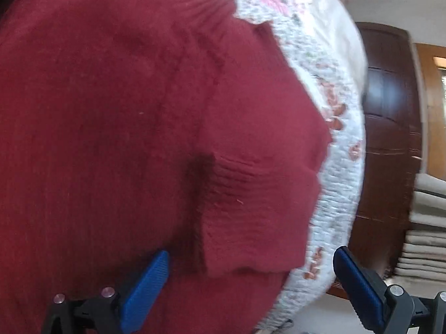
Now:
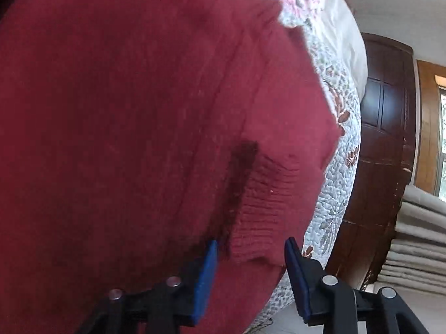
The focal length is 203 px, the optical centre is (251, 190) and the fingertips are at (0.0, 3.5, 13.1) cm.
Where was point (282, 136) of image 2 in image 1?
[251, 140]
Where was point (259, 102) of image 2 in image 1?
[216, 108]
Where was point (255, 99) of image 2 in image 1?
[209, 106]
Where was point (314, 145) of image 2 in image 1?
[298, 145]
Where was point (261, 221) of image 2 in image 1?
[236, 231]
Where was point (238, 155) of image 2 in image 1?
[194, 168]
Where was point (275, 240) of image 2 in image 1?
[260, 248]
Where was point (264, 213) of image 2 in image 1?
[238, 223]
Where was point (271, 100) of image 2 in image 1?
[231, 105]
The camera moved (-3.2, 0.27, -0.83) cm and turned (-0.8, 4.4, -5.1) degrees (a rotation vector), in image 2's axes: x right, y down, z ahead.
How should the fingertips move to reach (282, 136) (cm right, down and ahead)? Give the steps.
Same point in image 1: (251, 140)
Lens distortion: small
Corrected for the turn = (251, 140) rotated by (0.8, -4.4, 5.1) degrees = (240, 136)
Shift in x = 240 - 282 = -42 px
Pixels from centre = 240 - 251 = -11 px
Depth = (focal length * move right - pixels from centre * move ahead) / shift = (203 * (-3.2) - (-11) * (-0.83)) / (-42) = (-649.6 - 9.13) / (-42) = -658.73 / (-42) = 15.7 cm
Right of the camera = (x - centre x) * depth / focal length = (282 - 251) * 15.7 / 203 = 2.4 cm
Down from the camera = (y - centre y) * depth / focal length = (136 - 190) * 15.7 / 203 = -4.2 cm
Offset = (right, down, depth) - fingertips = (2.4, -4.2, 15.7) - (0.0, 3.5, 13.1) = (2.4, -7.7, 2.6) cm
Between the fingers? no
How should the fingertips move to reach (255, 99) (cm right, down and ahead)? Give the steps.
Same point in image 1: (209, 106)
Lens distortion: small
Corrected for the turn = (209, 106) rotated by (0.8, -4.4, 5.1) degrees = (200, 97)
Shift in x = 200 - 255 = -55 px
Pixels from centre = 200 - 251 = -51 px
Depth = (focal length * move right - pixels from centre * move ahead) / shift = (203 * (-3.2) - (-51) * (-0.83)) / (-55) = (-649.6 - 42.33) / (-55) = -691.93 / (-55) = 12.6 cm
Right of the camera ≈ 0.2 cm
Down from the camera ≈ -6.1 cm
Offset = (right, down, depth) - fingertips = (0.2, -6.1, 12.6) - (0.0, 3.5, 13.1) = (0.2, -9.6, -0.5) cm
Between the fingers? no
